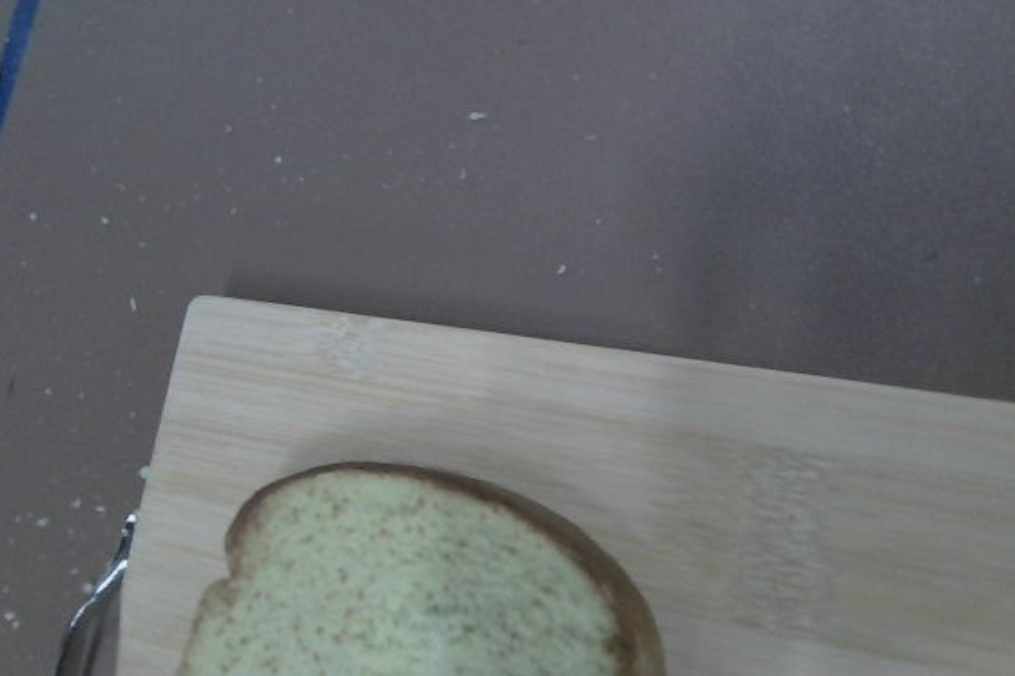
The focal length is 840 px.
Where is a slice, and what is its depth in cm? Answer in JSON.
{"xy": [415, 644], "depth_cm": 17.1}
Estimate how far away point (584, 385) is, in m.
0.20
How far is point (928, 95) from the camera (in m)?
0.20
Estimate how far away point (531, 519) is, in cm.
17.4
